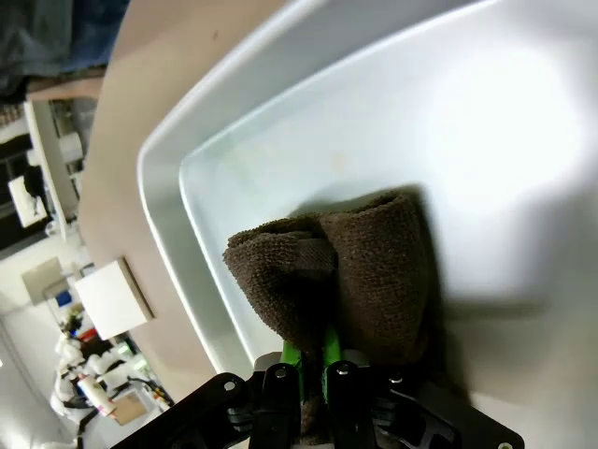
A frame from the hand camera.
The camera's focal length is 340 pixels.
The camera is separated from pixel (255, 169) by 16.4 cm.
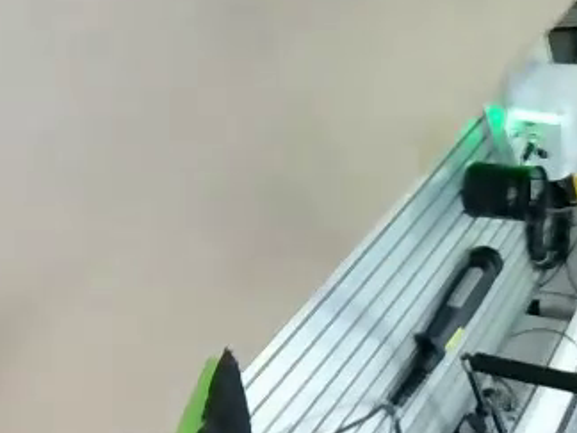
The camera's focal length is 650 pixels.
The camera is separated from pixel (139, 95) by 35.4 cm.
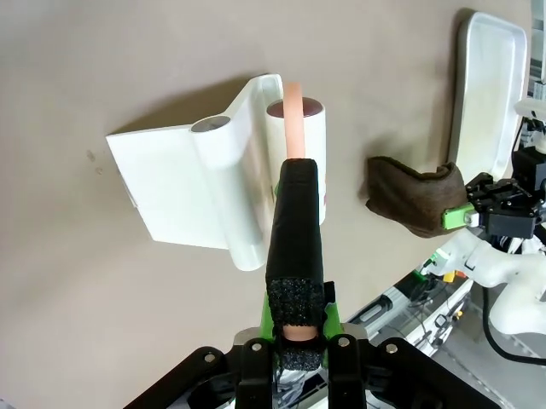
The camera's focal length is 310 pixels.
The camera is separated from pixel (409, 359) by 9.1 cm.
